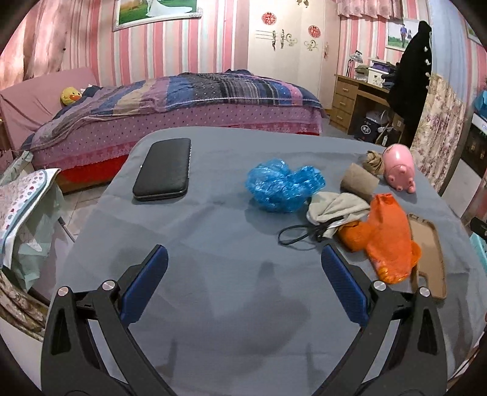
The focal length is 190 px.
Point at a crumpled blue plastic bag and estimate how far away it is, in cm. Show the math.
Pixel: (283, 187)
Edge pixels: (247, 179), (314, 194)
Span in the image = sqrt((314 - 247)^2 + (194 - 179)^2) = 69 px
Physical span ≈ 8.2 cm
Depth = focal length * physical span / span in the image = 190 * 8.2 / 69 = 22.6 cm
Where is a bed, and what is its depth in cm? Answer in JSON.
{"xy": [170, 104], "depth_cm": 86.9}
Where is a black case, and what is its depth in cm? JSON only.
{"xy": [164, 169], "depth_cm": 26.2}
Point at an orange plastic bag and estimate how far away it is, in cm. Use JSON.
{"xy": [383, 241], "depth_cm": 17.4}
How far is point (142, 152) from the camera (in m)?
0.326
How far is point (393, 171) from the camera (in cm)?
26.4
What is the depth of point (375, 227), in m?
0.190
